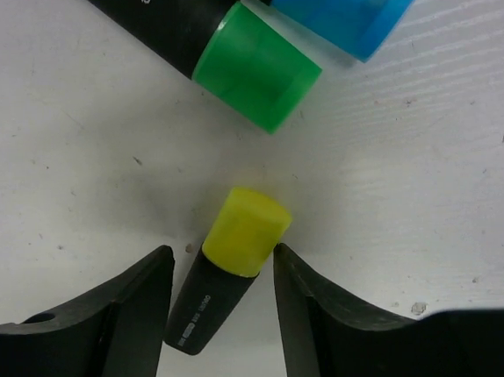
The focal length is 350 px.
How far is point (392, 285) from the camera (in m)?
0.152
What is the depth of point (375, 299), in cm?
15.8
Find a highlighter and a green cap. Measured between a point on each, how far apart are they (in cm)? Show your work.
Highlighter: pixel (249, 225), depth ≈ 13.3 cm
Green cap: pixel (248, 66), depth ≈ 10.1 cm
Difference in the image plane ≈ 4.8 cm
Depth difference = 13.3 − 10.1 = 3.2 cm
Distance = √(difference in the image plane² + depth difference²) = √(4.8² + 3.2²) = 5.8 cm
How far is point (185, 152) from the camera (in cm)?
13.7
